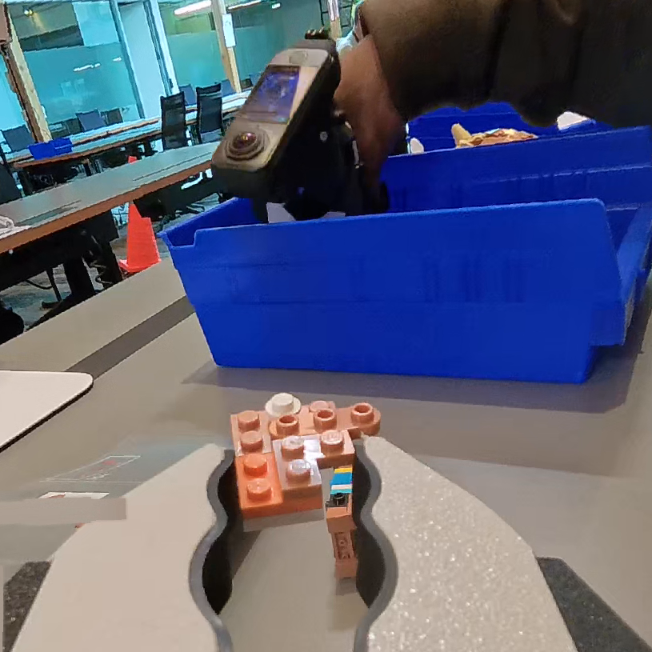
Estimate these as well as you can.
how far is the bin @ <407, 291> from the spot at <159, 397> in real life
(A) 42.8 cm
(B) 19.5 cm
B
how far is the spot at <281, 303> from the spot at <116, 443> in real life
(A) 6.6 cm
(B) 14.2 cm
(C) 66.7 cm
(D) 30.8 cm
B
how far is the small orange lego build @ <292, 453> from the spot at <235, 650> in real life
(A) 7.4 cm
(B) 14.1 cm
B
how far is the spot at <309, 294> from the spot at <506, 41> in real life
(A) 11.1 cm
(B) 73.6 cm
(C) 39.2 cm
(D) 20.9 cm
D
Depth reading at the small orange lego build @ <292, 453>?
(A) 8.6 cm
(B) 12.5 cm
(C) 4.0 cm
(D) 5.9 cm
B
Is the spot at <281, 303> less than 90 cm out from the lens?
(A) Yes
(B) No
A
